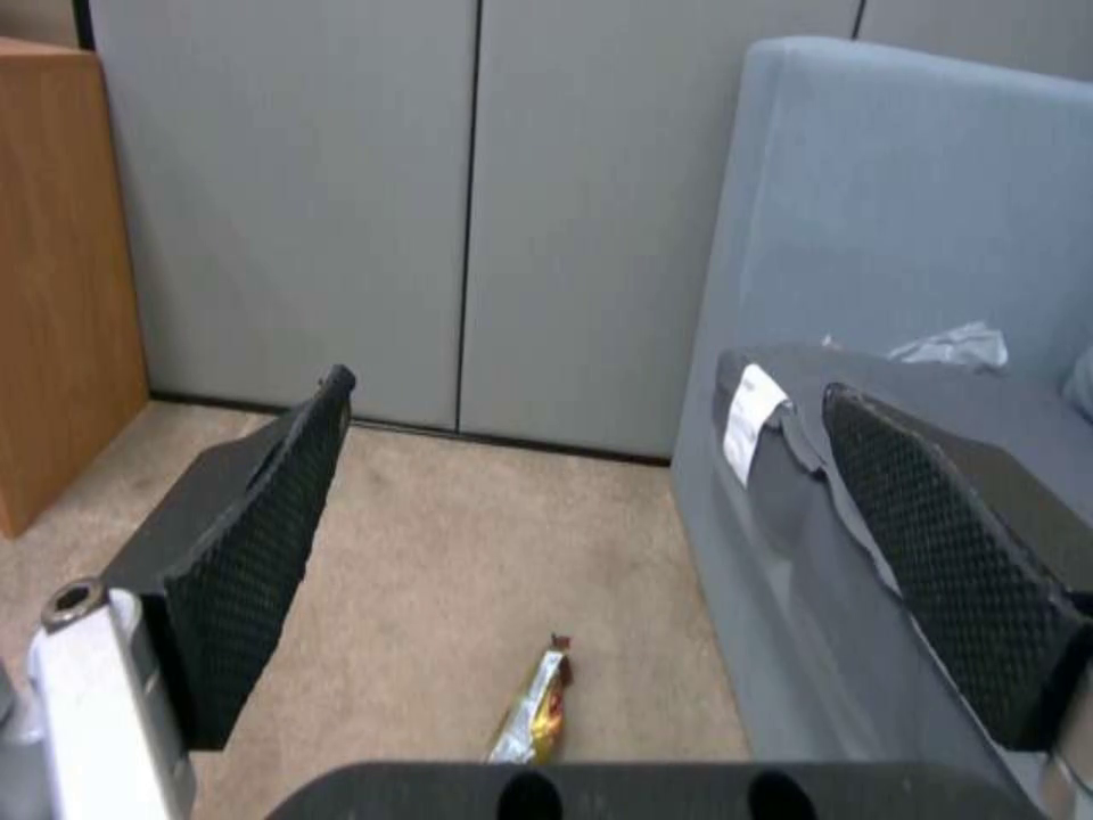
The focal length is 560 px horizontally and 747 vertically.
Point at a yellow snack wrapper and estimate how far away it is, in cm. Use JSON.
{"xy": [525, 738], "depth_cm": 56.6}
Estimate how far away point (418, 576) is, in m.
0.757
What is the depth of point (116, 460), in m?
0.853
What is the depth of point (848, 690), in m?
0.399
